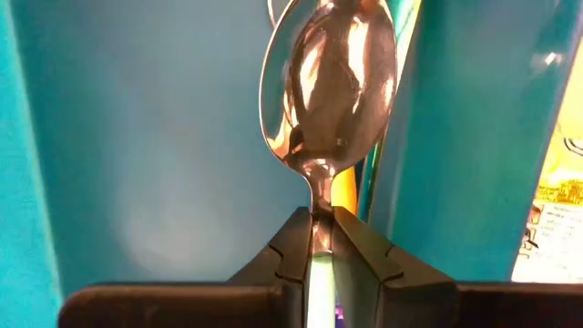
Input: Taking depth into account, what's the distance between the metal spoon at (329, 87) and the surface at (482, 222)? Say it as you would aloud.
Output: Nine centimetres
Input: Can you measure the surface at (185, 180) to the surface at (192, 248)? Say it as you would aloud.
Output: Four centimetres
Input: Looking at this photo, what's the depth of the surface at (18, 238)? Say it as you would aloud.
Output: Fourteen centimetres
